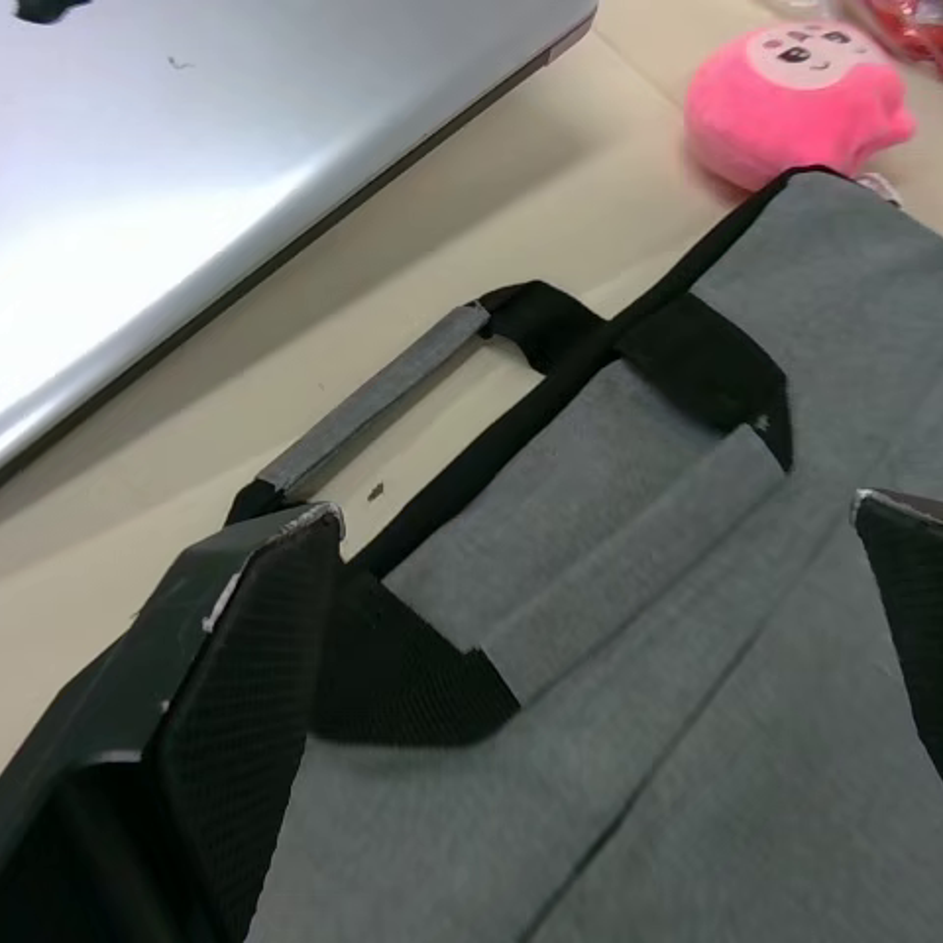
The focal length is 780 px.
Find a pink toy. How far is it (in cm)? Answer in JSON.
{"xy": [798, 93], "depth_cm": 29.9}
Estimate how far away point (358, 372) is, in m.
0.264
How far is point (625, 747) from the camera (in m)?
0.174
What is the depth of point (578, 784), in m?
0.170
